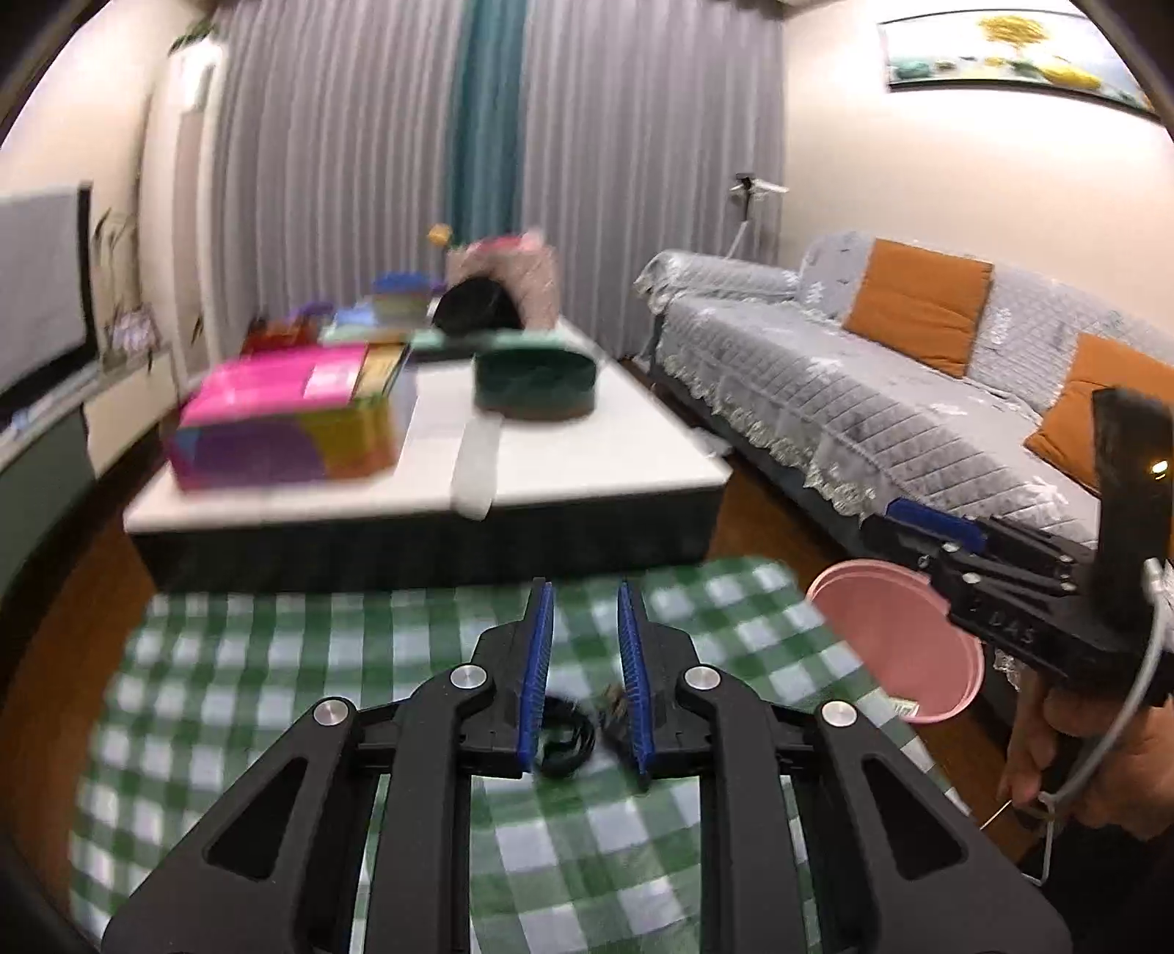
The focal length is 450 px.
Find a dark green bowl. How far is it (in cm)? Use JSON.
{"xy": [532, 382], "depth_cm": 45.1}
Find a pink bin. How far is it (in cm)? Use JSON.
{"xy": [886, 610], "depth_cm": 49.5}
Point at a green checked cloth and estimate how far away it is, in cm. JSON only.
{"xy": [585, 862], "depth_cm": 19.3}
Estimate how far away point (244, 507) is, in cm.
30.4
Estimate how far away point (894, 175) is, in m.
1.183
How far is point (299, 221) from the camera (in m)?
1.504
